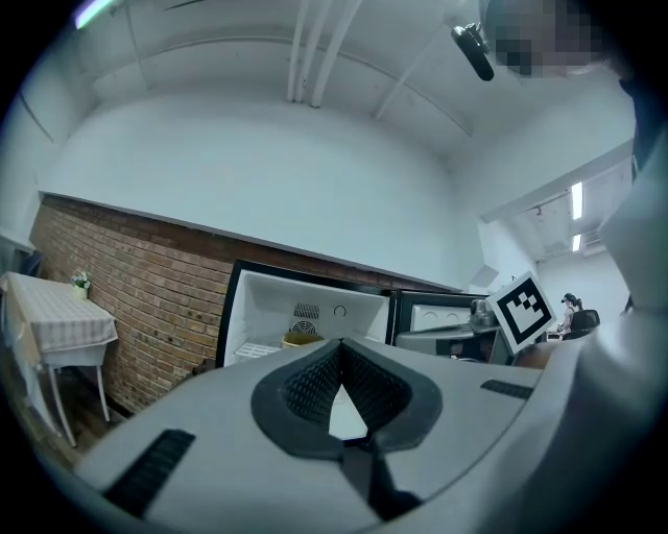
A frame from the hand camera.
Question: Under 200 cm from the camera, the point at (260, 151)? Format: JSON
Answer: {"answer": true}

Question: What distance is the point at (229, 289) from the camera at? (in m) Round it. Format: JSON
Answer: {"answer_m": 0.31}

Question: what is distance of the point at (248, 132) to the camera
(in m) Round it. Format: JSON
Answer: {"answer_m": 0.84}

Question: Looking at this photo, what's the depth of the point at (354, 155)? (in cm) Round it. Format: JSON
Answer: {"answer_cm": 108}

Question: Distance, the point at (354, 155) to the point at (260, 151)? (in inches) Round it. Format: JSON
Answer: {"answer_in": 27}

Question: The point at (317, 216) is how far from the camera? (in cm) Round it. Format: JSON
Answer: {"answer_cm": 88}

